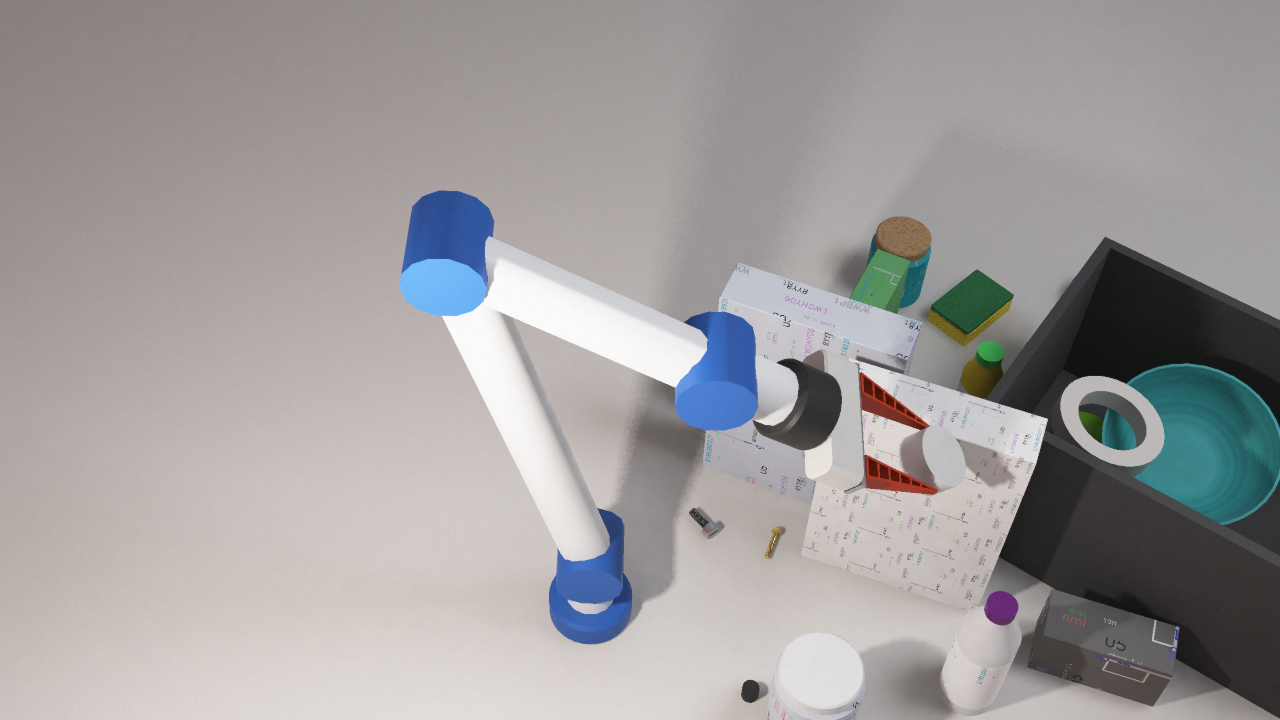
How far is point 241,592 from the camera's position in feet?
5.265

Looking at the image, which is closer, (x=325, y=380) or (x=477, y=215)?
(x=477, y=215)

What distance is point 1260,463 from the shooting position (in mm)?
1596

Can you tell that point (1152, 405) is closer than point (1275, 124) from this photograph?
Yes

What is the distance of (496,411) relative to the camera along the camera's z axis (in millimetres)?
1292

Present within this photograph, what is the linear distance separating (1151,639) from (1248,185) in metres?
0.810

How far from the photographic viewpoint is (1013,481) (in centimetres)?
142.1

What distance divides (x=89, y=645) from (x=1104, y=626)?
105.7 cm

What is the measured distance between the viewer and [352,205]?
1977 mm

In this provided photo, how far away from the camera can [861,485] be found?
1.281 metres

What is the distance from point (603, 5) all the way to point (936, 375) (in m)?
0.825

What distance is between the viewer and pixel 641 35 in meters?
2.215

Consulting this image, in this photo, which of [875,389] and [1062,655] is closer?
[875,389]

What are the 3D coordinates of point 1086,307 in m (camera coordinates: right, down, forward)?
(0.521, -0.061, 1.731)

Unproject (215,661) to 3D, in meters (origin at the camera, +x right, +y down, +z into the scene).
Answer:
(-0.444, 0.315, 1.552)

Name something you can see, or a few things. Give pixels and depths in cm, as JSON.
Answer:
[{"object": "box", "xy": [940, 527], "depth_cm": 151.8}, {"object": "bowl", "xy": [1206, 440], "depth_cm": 164.0}]

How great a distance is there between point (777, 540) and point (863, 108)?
2.448 ft

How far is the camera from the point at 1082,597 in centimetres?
161.2
